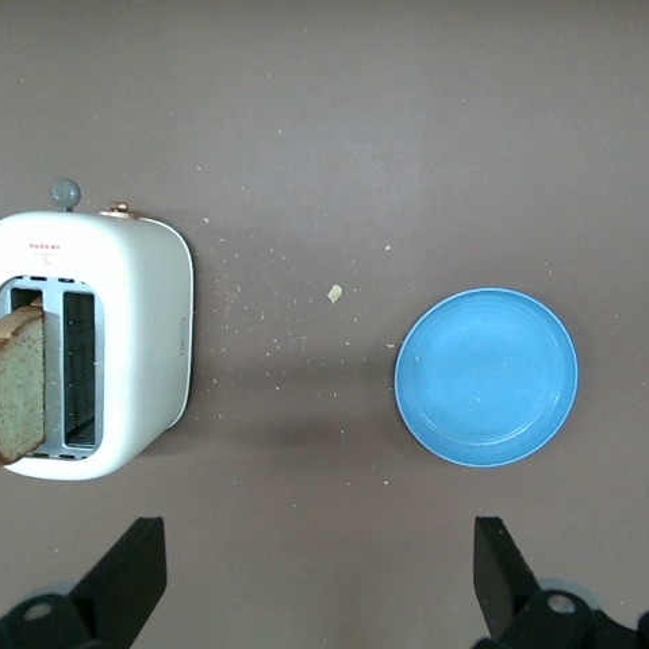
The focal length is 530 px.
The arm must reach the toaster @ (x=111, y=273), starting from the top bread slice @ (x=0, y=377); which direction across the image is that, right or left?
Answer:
right
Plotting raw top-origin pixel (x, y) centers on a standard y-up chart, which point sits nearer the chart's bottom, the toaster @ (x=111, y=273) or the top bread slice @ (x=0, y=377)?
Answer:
the toaster
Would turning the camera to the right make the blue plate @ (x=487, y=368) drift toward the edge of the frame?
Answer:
no
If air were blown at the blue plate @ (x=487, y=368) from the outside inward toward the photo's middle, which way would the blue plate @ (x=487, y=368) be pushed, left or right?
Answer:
left
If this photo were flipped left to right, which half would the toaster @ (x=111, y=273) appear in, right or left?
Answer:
right
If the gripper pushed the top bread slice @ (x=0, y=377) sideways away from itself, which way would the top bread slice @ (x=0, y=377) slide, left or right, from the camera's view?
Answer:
left
